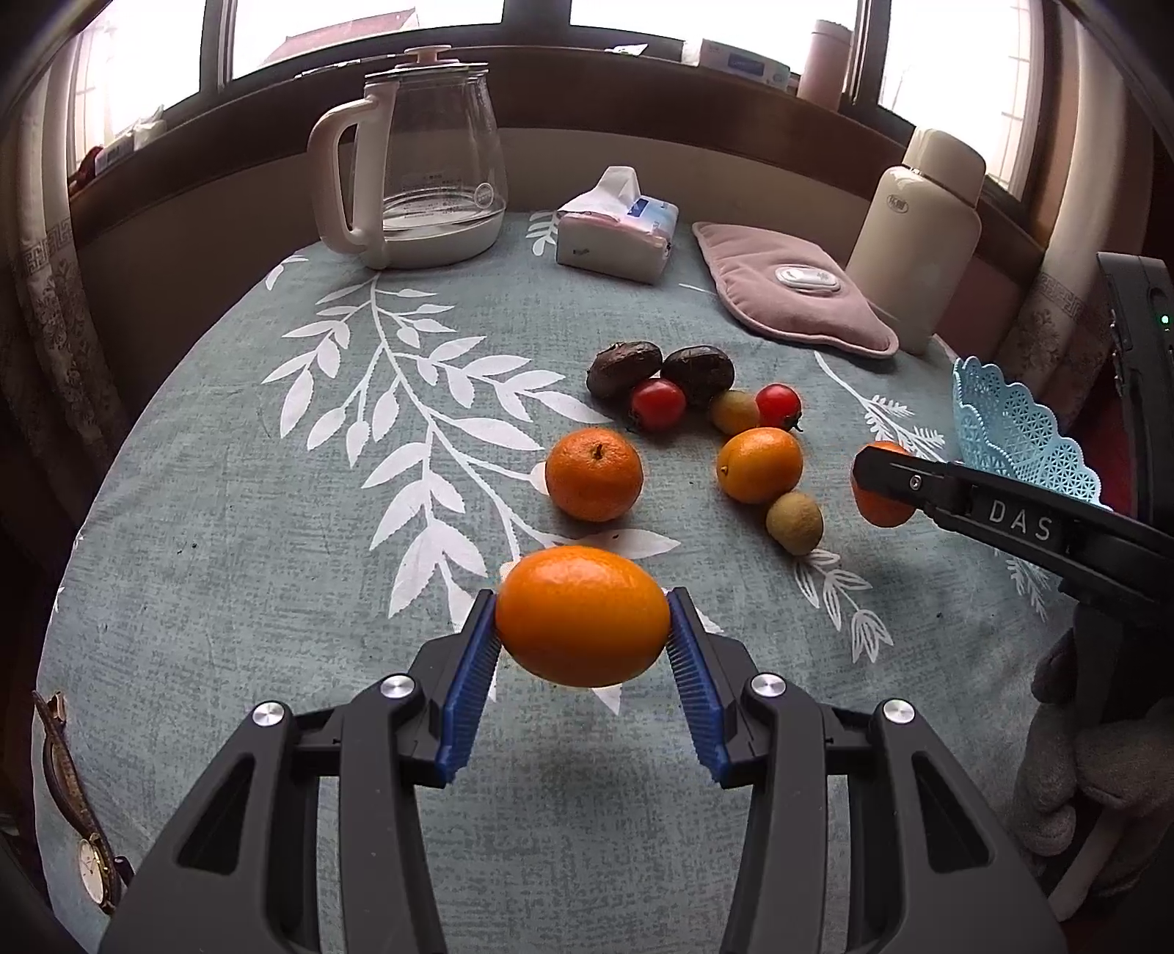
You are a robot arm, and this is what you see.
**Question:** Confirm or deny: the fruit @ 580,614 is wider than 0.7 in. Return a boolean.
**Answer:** true

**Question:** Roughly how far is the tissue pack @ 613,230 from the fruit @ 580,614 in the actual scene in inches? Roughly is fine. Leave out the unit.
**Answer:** 13

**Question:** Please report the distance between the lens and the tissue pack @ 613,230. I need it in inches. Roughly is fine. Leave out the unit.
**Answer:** 13

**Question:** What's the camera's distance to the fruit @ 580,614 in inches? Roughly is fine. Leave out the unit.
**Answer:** 4

